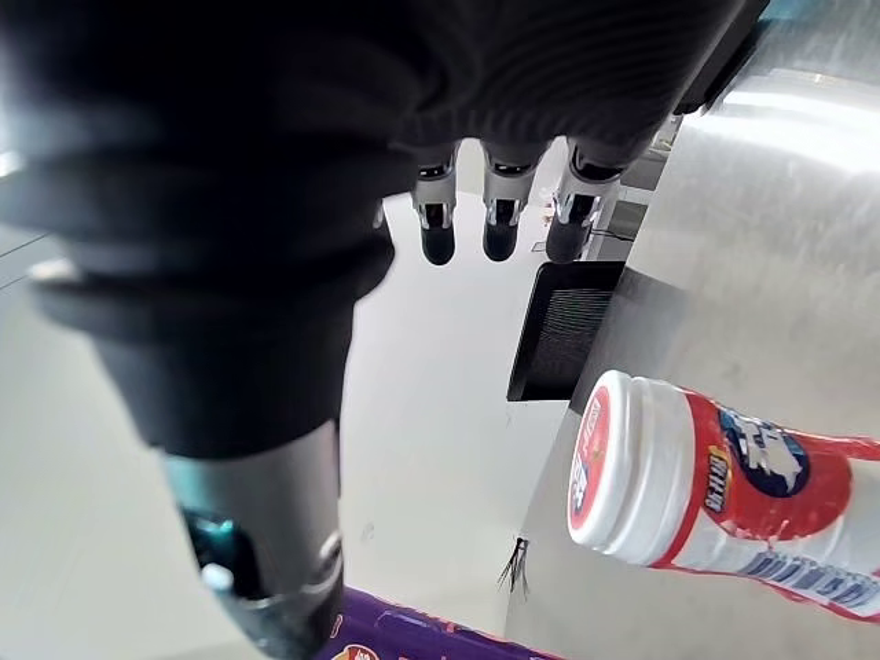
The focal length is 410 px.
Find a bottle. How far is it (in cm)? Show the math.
Position in the image: (689, 484)
Edge pixels: (717, 574), (756, 418)
Span in pixels = √((756 − 717)² + (574 − 418)²) = 161 px
Real span ≈ 3.9 cm
Depth = focal length × real span / span in pixels = 410 × 3.9 / 161 = 9.9 cm
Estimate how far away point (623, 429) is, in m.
0.10
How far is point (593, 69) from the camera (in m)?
0.07
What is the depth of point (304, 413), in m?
0.06
